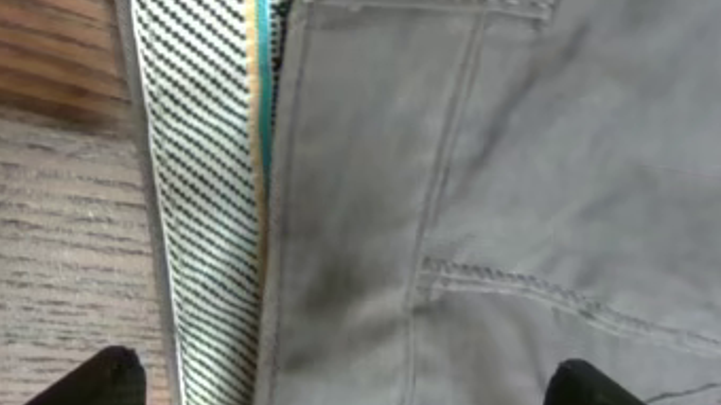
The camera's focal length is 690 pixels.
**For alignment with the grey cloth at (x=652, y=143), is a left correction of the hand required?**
No.

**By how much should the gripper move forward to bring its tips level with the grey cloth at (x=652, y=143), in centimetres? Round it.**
8 centimetres.

